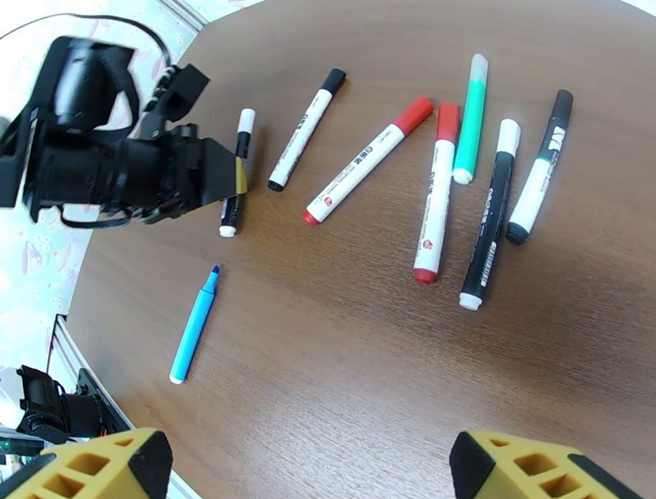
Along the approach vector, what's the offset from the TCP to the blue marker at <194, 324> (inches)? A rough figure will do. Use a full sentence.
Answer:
Along where the gripper points, the separation between its tips and the blue marker at <194, 324> is 8 in.
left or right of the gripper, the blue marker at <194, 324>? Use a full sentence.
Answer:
To center on the blue marker at <194, 324>, the arm must translate left.
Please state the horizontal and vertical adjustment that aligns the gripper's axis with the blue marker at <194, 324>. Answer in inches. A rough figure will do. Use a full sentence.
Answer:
The alignment correction needed for the blue marker at <194, 324> in the end effector's frame is 5 in to the left and 4 in down.
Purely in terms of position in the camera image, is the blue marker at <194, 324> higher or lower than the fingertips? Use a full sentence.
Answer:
The blue marker at <194, 324> is higher in the camera image.
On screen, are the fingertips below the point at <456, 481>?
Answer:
No.
